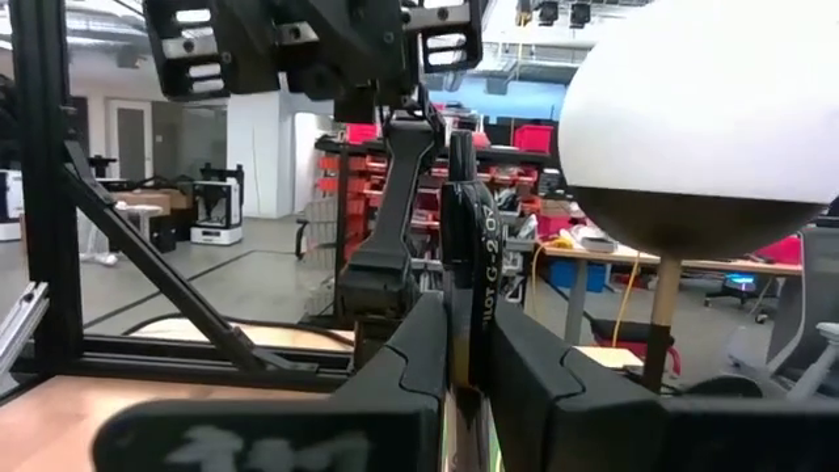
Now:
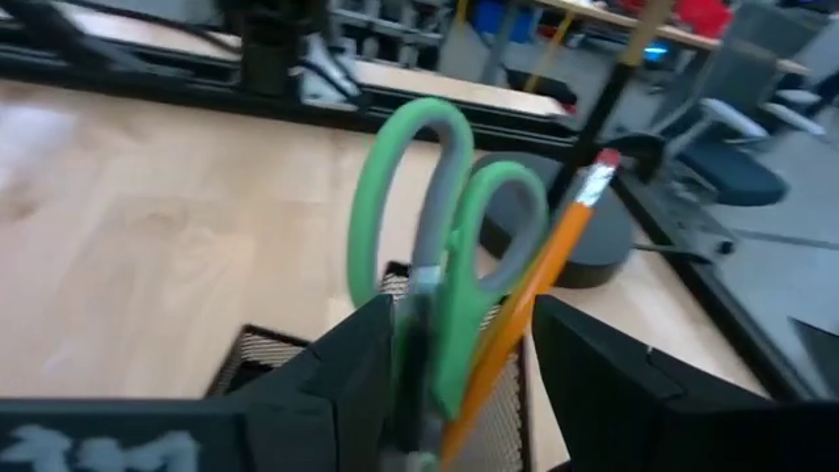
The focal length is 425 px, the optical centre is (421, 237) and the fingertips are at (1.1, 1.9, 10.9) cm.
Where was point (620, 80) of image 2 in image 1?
[660, 337]
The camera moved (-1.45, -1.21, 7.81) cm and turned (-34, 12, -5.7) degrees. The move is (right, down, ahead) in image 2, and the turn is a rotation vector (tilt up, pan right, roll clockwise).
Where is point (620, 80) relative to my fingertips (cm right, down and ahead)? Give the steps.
In image 1: (660, 337)
Lens distortion: small
Corrected for the turn = (660, 337) rotated by (34, -12, 5.7) degrees = (559, 96)
Parallax in x = 559 - 620 = -61 px
Pixels from centre = 559 - 421 = 138 px
Depth = (focal length × move right - pixels from centre × move ahead) / parallax = (425 × (-1.45) - 138 × 7.81) / (-61) = (-616.25 - 1077.78) / (-61) = -1694.03 / (-61) = 27.8 cm
Right of the camera ≈ 13.2 cm
Down from the camera ≈ -10.4 cm
Offset = (right, down, depth) - fingertips = (13.2, -10.4, 27.8) - (1.1, 1.9, 10.9) = (12.1, -12.3, 16.9) cm
Is that point where the fingertips would close? no
